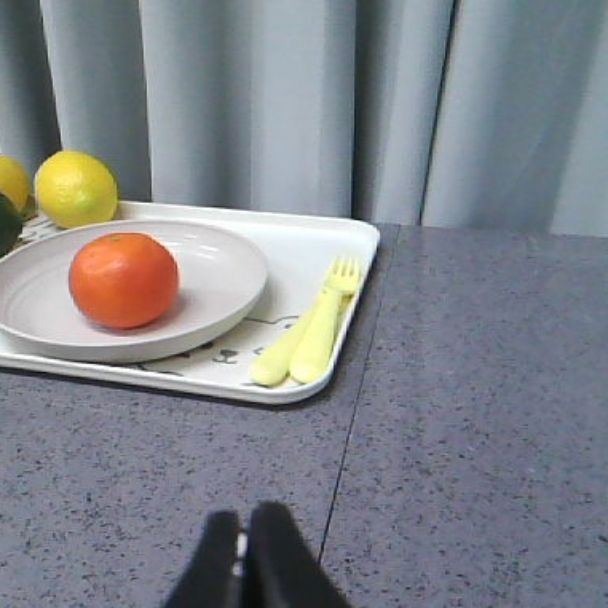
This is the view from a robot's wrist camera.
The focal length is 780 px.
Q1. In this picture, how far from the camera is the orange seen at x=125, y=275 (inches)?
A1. 19.5 inches

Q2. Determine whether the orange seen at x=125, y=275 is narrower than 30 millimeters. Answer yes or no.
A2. No

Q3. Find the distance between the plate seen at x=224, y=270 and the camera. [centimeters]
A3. 60.7 centimeters

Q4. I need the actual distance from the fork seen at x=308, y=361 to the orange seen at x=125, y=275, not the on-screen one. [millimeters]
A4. 128 millimeters

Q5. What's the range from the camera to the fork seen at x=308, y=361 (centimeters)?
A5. 47.5 centimeters

